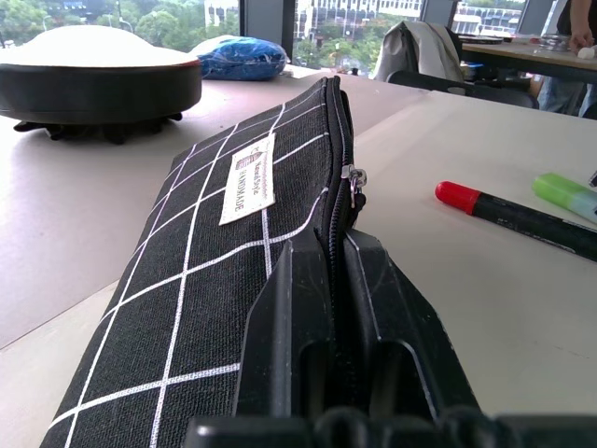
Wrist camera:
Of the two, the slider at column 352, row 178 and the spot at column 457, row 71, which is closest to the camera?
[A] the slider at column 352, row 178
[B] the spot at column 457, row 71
A
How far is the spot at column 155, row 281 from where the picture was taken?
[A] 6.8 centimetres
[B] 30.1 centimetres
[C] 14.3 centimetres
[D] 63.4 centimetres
C
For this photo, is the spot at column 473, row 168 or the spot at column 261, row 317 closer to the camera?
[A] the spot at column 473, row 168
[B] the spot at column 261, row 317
B
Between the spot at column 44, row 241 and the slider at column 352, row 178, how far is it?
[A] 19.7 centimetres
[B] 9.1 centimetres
A
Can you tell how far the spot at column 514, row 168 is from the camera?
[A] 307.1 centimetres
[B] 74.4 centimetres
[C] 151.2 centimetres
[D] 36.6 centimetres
D
